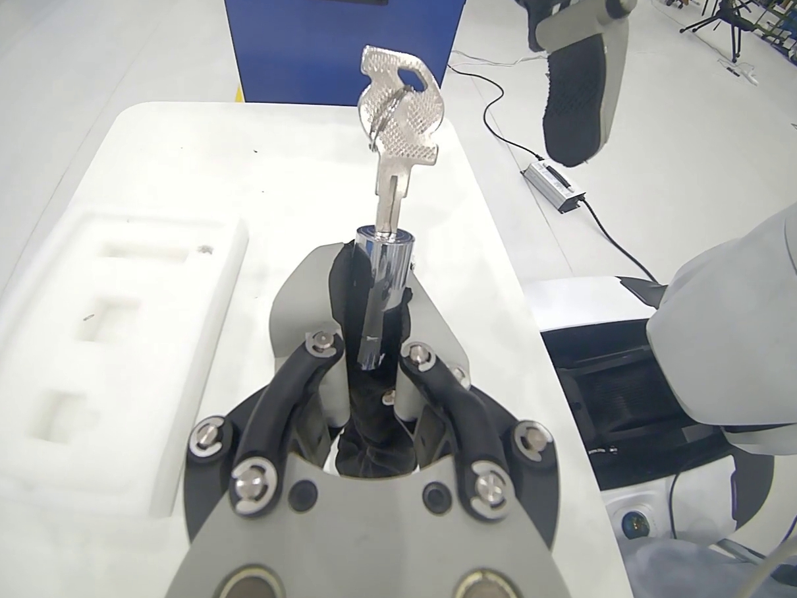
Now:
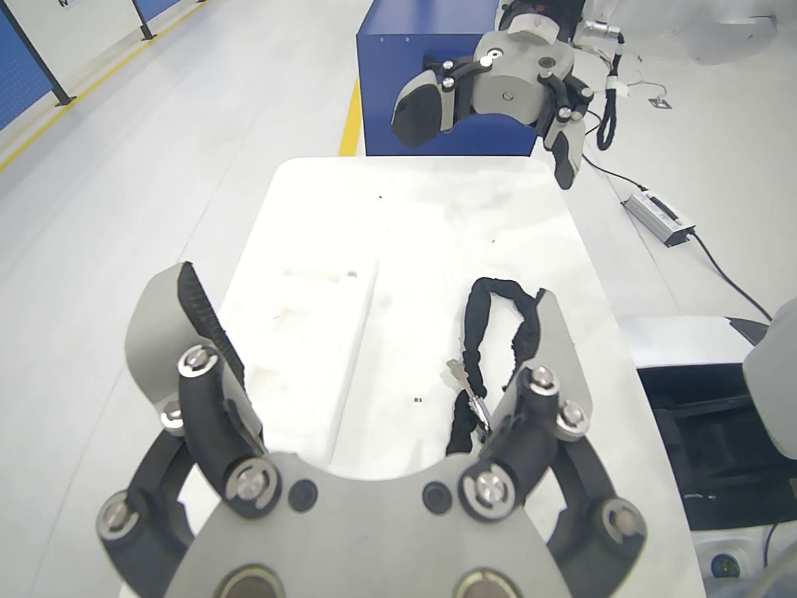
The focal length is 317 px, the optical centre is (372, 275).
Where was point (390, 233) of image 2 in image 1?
[266, 195]
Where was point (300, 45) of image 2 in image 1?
out of view
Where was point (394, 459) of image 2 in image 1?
hidden
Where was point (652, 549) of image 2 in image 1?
[571, 550]
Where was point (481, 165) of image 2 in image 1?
hidden
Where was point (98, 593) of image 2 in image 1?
out of view
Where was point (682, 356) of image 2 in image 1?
[580, 316]
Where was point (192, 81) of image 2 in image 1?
[50, 24]
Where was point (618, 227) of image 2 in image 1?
[519, 195]
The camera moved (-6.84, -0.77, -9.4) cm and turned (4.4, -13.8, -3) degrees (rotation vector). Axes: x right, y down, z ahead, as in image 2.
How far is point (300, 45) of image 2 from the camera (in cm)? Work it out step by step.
In image 1: out of view, so can't triangulate
Depth by eye ≈ 276.3 cm
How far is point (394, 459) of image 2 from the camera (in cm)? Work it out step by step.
In image 1: hidden, so can't triangulate
Depth by eye ≈ 36.1 cm
